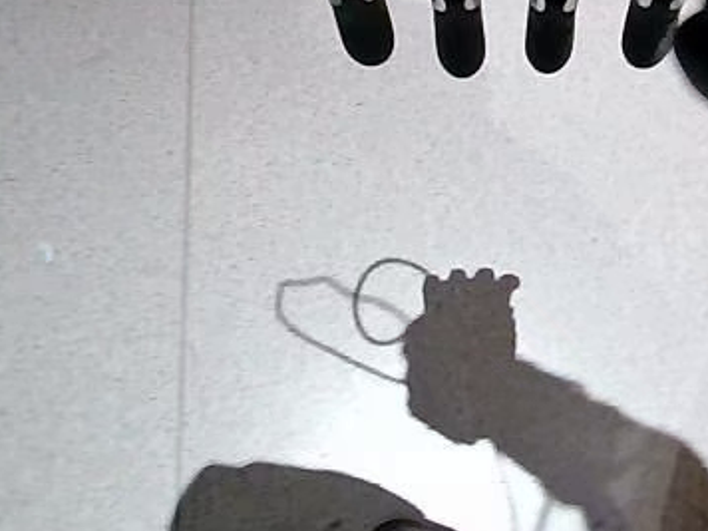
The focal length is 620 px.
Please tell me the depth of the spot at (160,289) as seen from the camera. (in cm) About 55.4 cm.
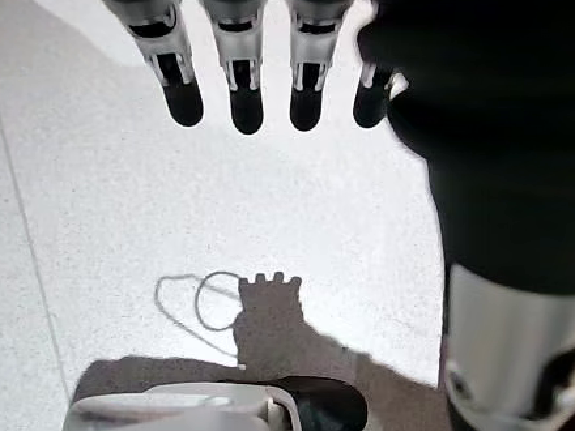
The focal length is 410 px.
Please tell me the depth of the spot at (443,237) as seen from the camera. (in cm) About 8.5 cm.
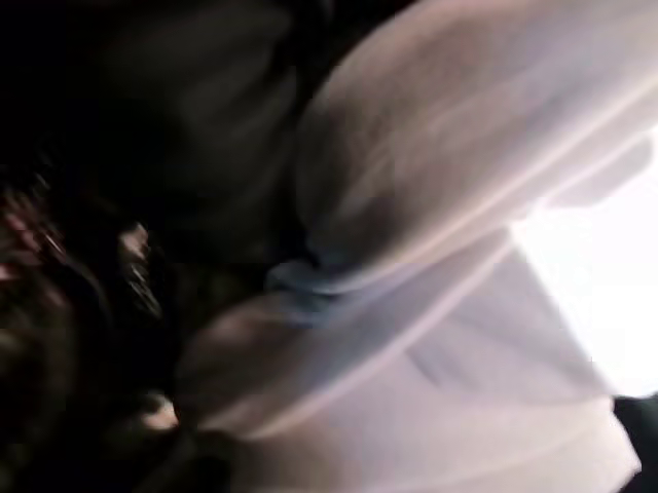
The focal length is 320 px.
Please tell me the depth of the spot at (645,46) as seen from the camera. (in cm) About 7.1 cm.
